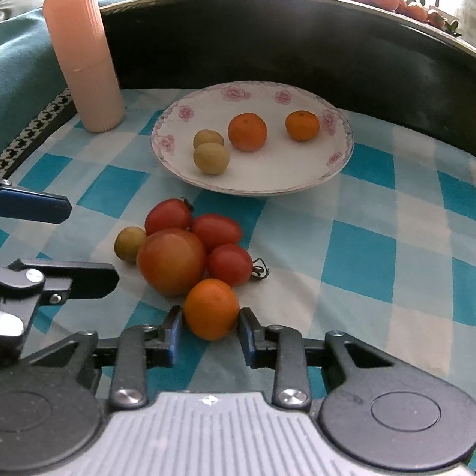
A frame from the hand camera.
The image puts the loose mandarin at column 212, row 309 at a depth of 13.1 centimetres.
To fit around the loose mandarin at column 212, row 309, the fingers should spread 2.8 centimetres.
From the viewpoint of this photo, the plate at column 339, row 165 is 18.8 centimetres away.
